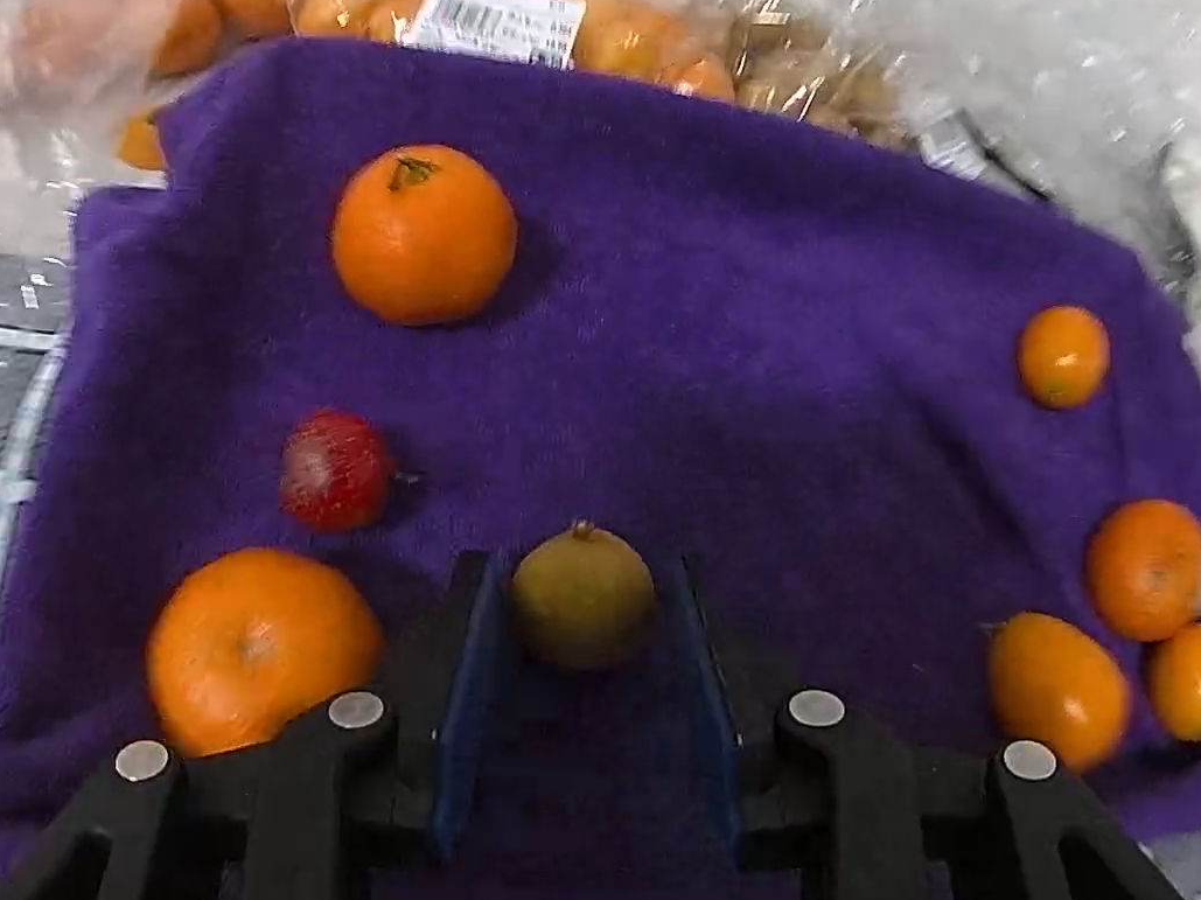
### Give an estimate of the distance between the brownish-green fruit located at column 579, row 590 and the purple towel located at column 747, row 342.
That's roughly 9.8 cm.

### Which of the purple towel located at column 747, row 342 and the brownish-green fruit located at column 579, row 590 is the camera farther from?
I'd go with the purple towel.

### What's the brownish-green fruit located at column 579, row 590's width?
About 2.5 cm across.

